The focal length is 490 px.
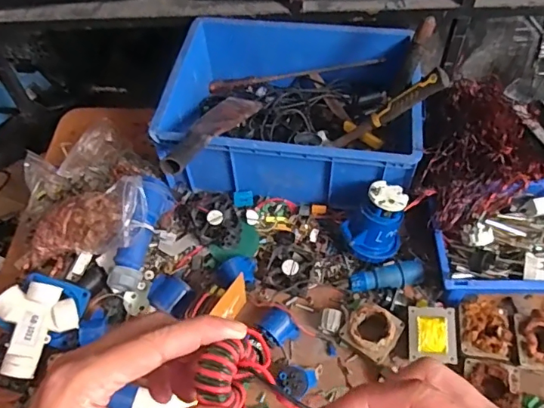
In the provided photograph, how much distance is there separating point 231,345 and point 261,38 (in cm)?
98.8

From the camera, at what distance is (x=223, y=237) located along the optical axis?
36.56 inches

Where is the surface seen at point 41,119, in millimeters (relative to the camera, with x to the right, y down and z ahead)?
(-649, -240, 1396)

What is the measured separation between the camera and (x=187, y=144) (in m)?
0.826

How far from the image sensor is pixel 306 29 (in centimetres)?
109.2

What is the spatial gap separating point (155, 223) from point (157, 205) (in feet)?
0.113

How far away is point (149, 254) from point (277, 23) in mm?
576

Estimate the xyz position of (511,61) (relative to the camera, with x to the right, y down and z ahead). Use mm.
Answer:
(718, -428, 1464)

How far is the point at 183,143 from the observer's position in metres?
0.831

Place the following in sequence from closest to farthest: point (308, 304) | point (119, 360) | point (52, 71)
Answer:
point (119, 360)
point (308, 304)
point (52, 71)

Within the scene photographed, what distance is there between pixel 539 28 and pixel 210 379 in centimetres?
151.8

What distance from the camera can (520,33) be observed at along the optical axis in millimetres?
1447

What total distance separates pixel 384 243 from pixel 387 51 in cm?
43.6

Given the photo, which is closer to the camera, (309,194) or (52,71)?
(309,194)

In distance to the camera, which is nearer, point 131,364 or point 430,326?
point 131,364

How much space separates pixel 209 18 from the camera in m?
1.081

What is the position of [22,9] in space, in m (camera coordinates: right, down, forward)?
(-0.560, -0.437, 1.108)

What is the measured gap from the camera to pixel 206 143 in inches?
33.20

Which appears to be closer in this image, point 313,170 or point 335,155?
point 335,155

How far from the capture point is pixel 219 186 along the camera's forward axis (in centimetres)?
99.8

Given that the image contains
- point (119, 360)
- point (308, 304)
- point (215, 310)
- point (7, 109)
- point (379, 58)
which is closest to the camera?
point (119, 360)

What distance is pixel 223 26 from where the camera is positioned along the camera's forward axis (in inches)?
43.36

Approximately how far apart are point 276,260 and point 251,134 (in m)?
0.280
